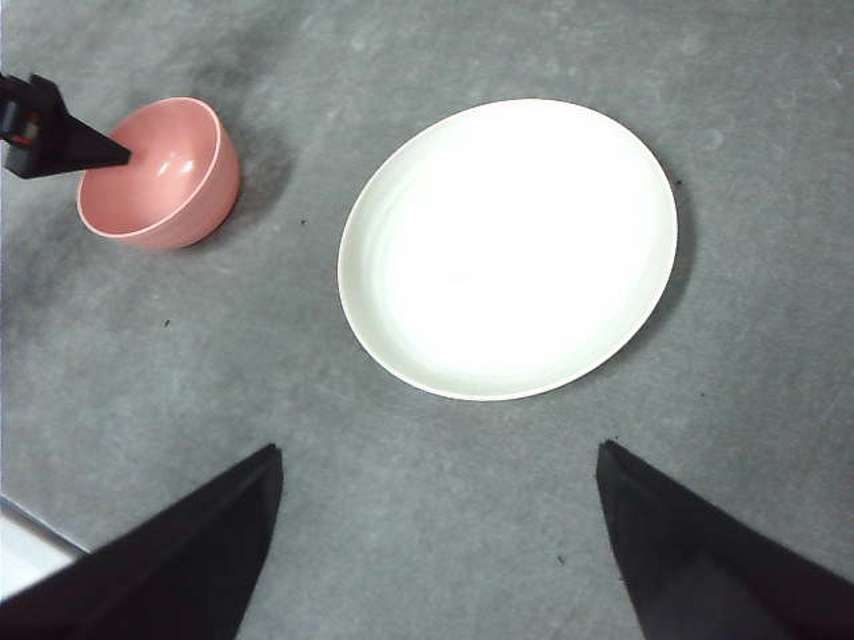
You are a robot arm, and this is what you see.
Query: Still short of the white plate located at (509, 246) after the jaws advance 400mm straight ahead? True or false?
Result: False.
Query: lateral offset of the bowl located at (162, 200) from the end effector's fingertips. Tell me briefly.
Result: Should be 218mm left.
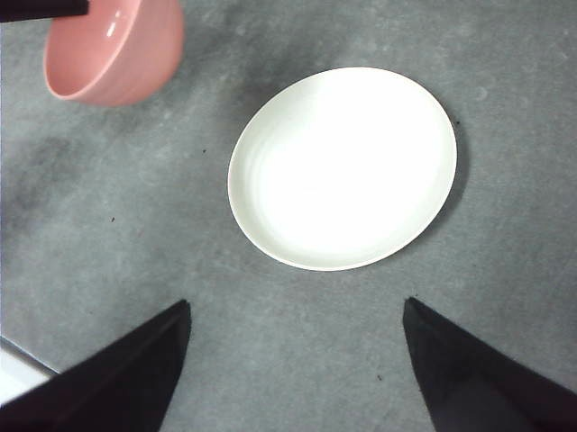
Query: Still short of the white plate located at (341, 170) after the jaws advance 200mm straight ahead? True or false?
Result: True.
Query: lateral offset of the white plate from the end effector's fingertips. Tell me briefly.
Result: Should be 41mm right.
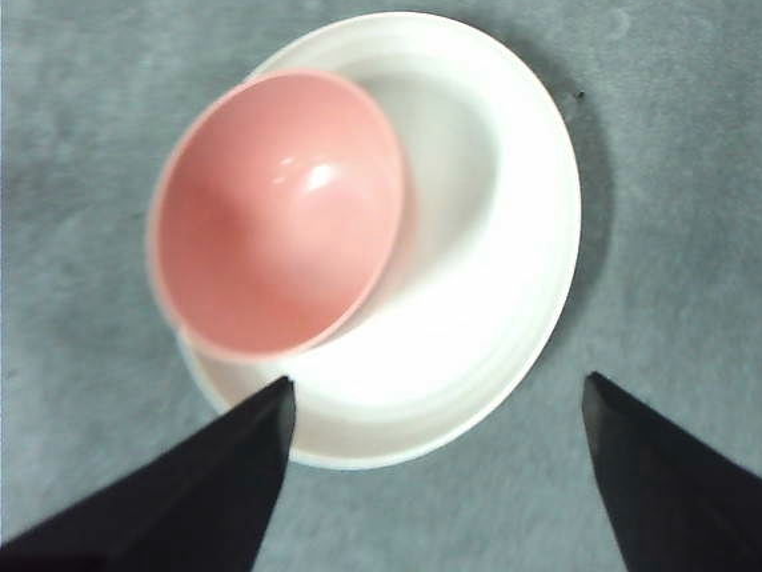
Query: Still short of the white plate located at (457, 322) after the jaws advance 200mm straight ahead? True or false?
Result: False.
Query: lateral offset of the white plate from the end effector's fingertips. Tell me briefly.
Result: Should be 8mm right.
